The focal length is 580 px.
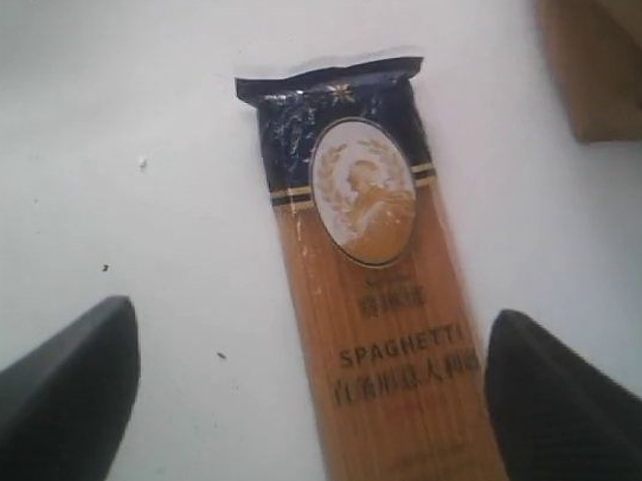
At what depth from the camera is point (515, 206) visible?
310 mm

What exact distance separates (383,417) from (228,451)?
7.4 centimetres

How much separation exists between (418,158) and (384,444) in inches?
5.24

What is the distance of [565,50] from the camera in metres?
0.312

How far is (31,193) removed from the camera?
29.0cm

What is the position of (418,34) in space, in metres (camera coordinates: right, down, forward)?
(0.055, -0.116, 0.324)

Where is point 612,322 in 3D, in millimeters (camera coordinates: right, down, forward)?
(149, 42, 302)

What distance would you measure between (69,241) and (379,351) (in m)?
0.158

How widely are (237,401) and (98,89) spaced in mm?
173

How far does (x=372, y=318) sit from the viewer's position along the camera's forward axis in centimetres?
27.0

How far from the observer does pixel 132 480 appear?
0.272 metres

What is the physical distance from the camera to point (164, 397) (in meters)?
0.278

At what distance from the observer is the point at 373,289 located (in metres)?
0.272

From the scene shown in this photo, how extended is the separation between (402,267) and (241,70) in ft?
0.449

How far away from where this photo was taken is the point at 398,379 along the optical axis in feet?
0.874

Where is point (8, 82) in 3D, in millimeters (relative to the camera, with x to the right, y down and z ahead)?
(-160, -81, 298)

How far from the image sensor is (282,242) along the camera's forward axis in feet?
0.934

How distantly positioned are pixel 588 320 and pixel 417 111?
137mm
